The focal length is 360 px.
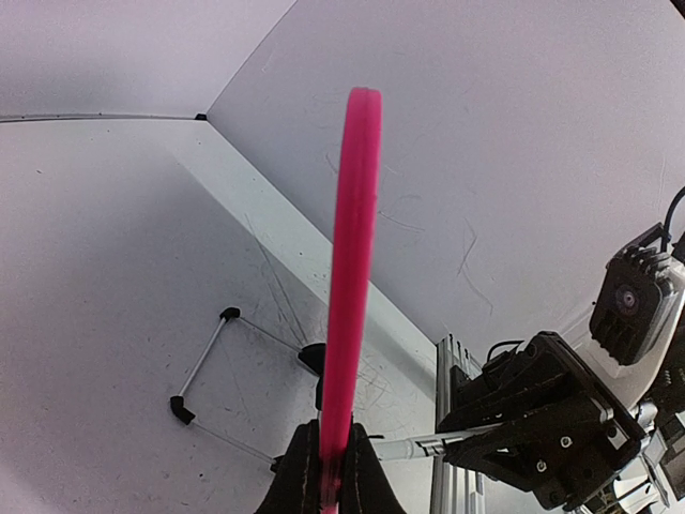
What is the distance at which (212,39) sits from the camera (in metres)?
0.571

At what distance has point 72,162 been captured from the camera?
0.356 m

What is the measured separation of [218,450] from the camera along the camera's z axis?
0.260 m

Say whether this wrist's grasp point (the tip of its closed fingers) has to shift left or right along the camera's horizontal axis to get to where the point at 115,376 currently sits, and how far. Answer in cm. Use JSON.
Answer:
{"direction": "left", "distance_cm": 17.2}

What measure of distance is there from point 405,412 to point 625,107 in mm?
717

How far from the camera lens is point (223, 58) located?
648 millimetres

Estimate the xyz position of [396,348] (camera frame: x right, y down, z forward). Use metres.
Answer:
(0.111, 0.172, 0.616)

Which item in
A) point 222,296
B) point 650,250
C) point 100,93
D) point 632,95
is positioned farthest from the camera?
point 632,95

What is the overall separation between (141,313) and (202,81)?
550 millimetres

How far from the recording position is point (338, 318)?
6.2 cm

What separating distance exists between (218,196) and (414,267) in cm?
41.4

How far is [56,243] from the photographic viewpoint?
274 millimetres

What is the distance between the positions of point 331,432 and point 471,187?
2.226 ft

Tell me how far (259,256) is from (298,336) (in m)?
0.135

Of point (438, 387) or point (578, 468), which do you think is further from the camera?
point (438, 387)

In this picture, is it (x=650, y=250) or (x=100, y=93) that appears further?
(x=100, y=93)

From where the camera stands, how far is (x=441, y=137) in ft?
2.180

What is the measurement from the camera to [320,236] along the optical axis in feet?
2.382

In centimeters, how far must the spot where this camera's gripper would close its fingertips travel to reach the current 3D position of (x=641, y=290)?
14.7

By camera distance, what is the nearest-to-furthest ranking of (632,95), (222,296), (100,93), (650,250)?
(650,250) < (222,296) < (100,93) < (632,95)

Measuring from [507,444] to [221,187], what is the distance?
54.8 cm

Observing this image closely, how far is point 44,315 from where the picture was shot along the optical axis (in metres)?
0.224

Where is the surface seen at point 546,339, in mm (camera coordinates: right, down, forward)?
(127, 54, 188)

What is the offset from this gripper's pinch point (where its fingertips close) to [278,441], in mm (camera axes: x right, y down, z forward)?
(-52, 129, 217)

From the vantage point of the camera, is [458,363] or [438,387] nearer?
[438,387]

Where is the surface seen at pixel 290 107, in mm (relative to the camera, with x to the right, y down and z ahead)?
(-90, -300, 725)

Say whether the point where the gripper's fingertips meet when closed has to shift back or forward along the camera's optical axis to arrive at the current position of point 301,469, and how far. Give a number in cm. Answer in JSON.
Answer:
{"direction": "back", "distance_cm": 2.6}
